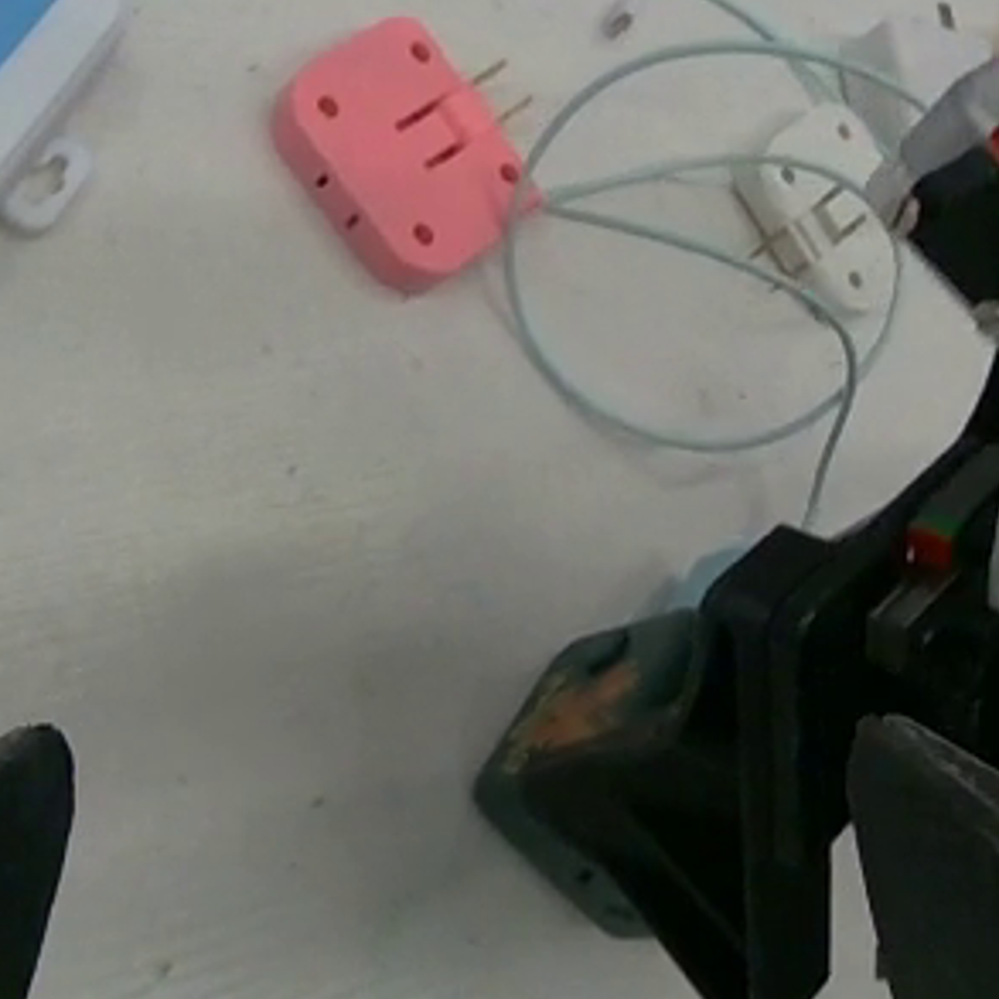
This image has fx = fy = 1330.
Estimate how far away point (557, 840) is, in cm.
28.8
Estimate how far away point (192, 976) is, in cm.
28.7
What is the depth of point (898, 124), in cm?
45.2
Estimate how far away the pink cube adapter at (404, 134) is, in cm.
33.9
